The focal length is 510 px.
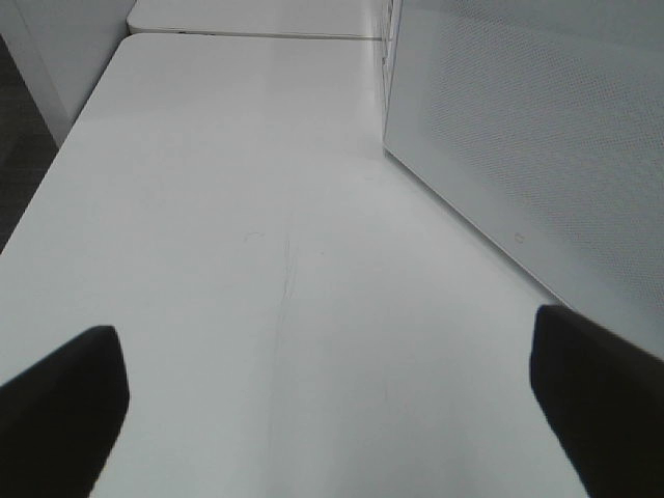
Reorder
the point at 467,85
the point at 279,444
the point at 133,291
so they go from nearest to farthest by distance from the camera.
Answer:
the point at 279,444 < the point at 467,85 < the point at 133,291

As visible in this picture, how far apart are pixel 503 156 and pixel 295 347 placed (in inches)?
8.72

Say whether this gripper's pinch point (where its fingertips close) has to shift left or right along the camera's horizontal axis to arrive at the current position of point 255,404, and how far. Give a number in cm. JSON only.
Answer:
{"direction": "left", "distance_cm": 5.4}

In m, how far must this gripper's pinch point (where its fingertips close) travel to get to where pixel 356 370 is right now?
0.281

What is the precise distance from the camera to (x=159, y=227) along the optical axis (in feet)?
1.571

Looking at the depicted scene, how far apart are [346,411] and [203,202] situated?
0.245 meters

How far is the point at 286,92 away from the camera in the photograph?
24.42 inches

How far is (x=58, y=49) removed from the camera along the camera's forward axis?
545 mm

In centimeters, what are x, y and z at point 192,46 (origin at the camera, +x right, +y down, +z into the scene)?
(-18.2, -23.9, 68.4)

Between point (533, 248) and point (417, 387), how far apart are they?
148 millimetres

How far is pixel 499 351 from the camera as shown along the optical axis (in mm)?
403

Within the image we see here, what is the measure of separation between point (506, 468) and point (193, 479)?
20.9 cm

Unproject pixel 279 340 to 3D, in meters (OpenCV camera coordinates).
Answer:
(-0.040, 0.091, 0.406)

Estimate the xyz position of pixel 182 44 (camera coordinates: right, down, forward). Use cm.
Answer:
(-19.6, -24.2, 68.5)

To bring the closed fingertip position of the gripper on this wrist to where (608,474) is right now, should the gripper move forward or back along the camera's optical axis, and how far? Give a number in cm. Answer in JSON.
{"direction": "back", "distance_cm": 2.6}

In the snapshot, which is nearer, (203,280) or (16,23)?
(203,280)

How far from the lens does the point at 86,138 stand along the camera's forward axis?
22.02 inches

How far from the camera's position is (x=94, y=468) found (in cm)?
10.6

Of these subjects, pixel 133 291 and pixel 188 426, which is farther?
pixel 133 291

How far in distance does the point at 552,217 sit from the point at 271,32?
47.9 cm

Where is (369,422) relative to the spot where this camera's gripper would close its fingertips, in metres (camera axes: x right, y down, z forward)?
(0.028, 0.108, 0.245)

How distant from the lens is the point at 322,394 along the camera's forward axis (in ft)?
1.240

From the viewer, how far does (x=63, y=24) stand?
55.2 centimetres

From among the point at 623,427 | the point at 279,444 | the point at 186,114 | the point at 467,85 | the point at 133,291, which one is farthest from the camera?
the point at 186,114

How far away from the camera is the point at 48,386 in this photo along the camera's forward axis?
9.1 centimetres

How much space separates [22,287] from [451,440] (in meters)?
0.365

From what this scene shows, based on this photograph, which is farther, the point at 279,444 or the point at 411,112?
the point at 411,112
